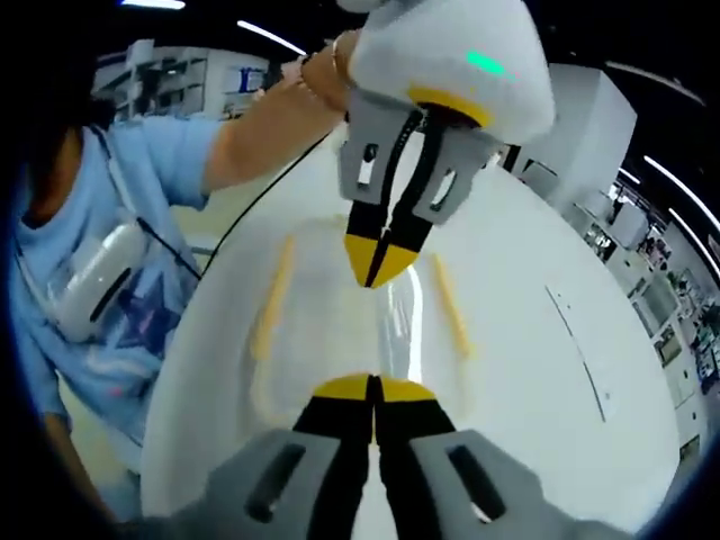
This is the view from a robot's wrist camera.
### Depth estimate for the spot at (264,410), please.
~0.154 meters

### Depth estimate for the spot at (477,140), please.
~0.093 meters

### Depth estimate for the spot at (560,290), please.
~0.373 meters

### Depth estimate for the spot at (523,385), please.
~0.211 meters

### Depth estimate for the spot at (294,411), please.
~0.160 meters

### Depth estimate for the spot at (529,369), please.
~0.229 meters

